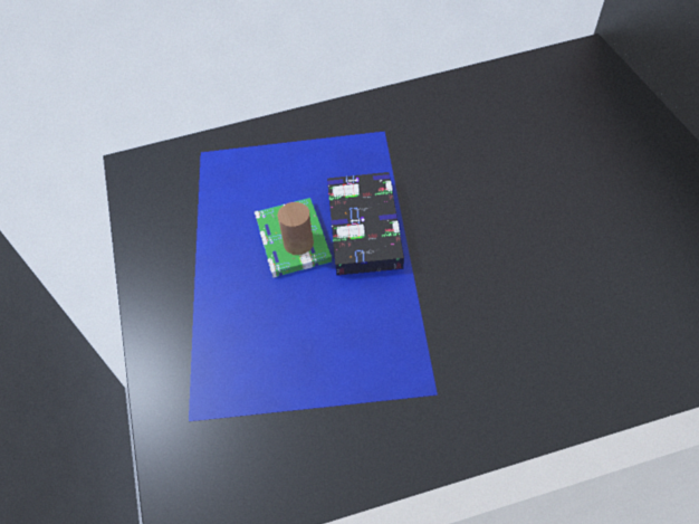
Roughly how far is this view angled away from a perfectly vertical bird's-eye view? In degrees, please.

37

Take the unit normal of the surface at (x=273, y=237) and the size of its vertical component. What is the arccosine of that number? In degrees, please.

0

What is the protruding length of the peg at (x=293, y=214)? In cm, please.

6

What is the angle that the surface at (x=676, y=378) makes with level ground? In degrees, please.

0

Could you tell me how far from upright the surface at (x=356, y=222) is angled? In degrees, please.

90

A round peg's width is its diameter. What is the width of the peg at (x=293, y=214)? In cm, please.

4

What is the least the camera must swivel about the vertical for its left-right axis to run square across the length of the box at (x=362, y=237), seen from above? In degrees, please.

2

